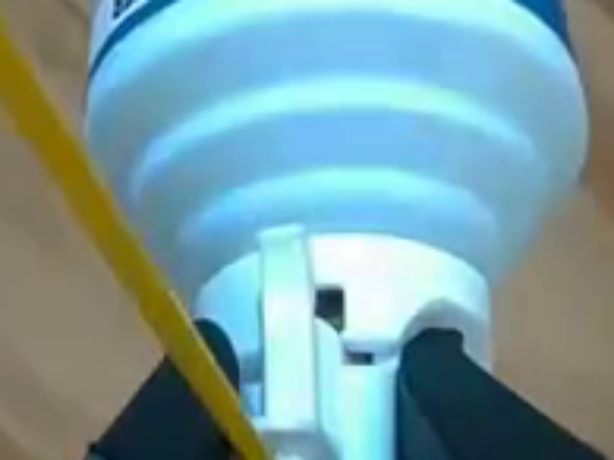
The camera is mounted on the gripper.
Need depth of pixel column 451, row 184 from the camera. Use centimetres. 11.2 cm
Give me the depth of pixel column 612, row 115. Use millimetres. 329 mm
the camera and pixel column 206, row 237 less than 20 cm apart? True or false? true
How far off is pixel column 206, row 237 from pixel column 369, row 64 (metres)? 0.026 m
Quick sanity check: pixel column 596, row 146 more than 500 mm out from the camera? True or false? false
